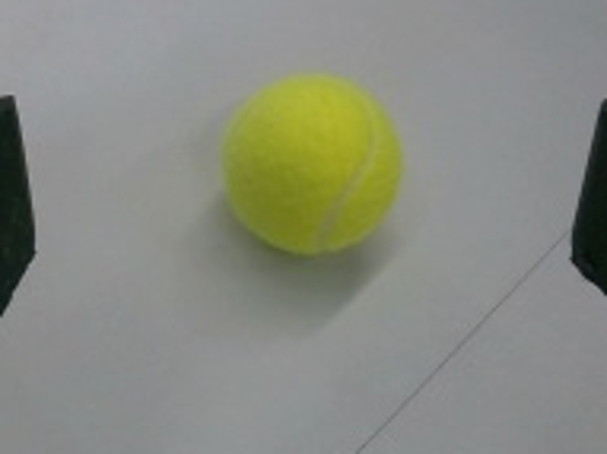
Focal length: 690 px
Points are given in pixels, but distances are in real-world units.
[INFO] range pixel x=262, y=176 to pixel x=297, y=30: 14.1 cm
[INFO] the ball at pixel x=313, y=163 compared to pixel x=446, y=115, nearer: the ball at pixel x=313, y=163
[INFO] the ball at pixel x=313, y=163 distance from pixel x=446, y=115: 12.6 cm
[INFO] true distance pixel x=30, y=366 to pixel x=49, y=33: 16.7 cm
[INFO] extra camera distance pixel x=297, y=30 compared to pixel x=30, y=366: 12.6 cm
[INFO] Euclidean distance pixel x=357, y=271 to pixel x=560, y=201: 10.8 cm
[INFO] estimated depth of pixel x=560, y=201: 31.4 cm
